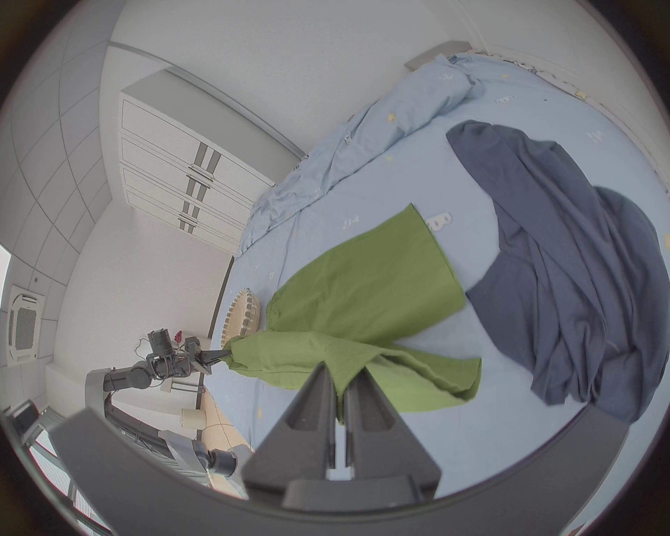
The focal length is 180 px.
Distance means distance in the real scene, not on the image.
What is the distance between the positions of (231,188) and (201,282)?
97.86 inches

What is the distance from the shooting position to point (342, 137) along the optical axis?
23.45 inches

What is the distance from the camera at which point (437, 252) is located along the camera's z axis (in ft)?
0.872

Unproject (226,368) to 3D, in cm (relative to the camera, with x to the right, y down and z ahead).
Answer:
(-50.8, 47.0, 70.9)

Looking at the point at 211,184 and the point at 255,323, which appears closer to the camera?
the point at 255,323

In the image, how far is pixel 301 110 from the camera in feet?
3.835

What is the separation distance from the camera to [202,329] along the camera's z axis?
9.303 ft

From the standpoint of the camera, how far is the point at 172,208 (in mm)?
1548

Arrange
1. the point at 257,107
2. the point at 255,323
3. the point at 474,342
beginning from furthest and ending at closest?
the point at 257,107 → the point at 255,323 → the point at 474,342

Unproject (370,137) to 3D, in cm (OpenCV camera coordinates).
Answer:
(11.5, -42.0, 49.7)

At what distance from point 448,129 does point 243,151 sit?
1.359 meters

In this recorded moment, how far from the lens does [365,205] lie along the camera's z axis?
45.3 cm

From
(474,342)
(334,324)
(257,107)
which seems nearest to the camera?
(474,342)

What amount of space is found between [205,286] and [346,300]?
3655 mm

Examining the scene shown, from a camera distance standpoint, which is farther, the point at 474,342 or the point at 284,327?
the point at 284,327

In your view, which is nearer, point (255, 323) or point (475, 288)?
point (475, 288)

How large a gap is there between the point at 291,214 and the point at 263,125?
1.197 metres

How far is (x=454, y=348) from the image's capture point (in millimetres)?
202

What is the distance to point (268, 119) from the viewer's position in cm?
123.3

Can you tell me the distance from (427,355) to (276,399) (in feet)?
1.319

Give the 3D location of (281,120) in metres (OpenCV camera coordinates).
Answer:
(-0.450, -1.264, 1.248)

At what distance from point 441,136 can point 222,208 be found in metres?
1.856

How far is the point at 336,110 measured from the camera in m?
1.153
